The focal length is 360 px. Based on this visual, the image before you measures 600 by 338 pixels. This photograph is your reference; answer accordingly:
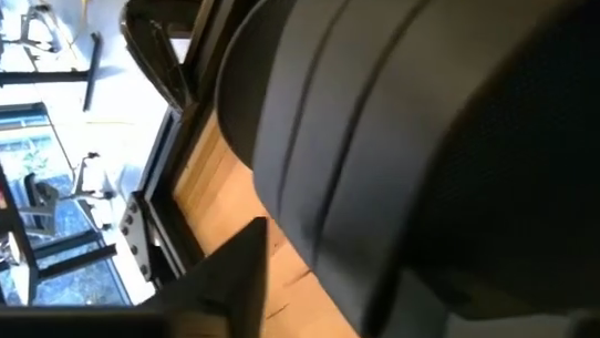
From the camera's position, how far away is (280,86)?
0.358 ft

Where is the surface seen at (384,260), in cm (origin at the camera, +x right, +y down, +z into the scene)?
(1.9, 2.1, 8.2)

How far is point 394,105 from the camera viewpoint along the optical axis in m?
0.079

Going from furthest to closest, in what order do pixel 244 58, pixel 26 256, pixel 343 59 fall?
pixel 26 256
pixel 244 58
pixel 343 59

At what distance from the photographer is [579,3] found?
0.066 m

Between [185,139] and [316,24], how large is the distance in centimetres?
17.1

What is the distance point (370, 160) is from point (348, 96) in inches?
0.66

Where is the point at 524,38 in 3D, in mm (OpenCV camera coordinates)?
(40, -23, 65)

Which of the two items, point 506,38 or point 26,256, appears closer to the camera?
point 506,38

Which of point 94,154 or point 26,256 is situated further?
point 94,154

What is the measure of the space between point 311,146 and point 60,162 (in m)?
3.451

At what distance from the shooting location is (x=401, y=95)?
7.8 cm

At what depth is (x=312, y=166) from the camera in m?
0.100

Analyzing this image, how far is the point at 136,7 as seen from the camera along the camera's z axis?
20.6cm

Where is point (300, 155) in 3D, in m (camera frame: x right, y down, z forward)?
(0.000, -0.004, 0.104)

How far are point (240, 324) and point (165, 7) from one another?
202 mm

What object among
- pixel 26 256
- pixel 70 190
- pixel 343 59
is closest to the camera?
pixel 343 59

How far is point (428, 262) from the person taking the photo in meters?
0.081

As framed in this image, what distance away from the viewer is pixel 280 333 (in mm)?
225

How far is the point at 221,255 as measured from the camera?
78 mm

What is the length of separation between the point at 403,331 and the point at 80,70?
3.323 metres

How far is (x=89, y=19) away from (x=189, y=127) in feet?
9.541

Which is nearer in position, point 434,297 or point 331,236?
point 434,297
